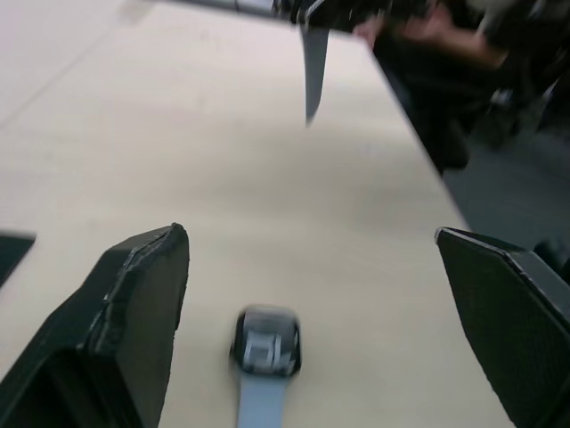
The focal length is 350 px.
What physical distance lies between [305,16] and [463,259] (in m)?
0.17

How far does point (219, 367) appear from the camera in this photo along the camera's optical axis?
0.586 ft

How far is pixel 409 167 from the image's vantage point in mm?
379

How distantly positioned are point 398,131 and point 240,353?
35.8 cm

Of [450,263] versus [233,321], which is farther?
[233,321]

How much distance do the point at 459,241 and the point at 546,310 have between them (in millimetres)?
30

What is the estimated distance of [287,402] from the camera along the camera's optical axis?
0.17m

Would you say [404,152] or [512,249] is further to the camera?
[404,152]

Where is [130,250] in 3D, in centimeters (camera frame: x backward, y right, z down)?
(-7.2, -3.2, 0.8)

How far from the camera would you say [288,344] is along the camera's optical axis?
18.4 cm

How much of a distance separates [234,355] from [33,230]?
154mm

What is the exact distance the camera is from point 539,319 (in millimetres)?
61

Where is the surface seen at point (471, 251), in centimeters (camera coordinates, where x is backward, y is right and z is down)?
(-8.2, 4.4, 0.9)

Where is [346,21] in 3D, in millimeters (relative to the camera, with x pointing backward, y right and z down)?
(-192, 34, -105)

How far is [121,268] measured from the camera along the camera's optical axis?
0.214 feet

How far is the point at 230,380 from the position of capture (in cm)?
17.5

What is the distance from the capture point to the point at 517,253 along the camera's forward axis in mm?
72

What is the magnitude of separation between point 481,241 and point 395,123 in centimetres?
41.4

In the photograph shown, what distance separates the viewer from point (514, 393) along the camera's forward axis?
6.7 centimetres

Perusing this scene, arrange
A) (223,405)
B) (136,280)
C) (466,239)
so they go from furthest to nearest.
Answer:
1. (223,405)
2. (466,239)
3. (136,280)

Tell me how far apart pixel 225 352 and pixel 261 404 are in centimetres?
3.2

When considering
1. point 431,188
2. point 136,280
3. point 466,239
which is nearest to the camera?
point 136,280

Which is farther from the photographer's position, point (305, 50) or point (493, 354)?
point (305, 50)
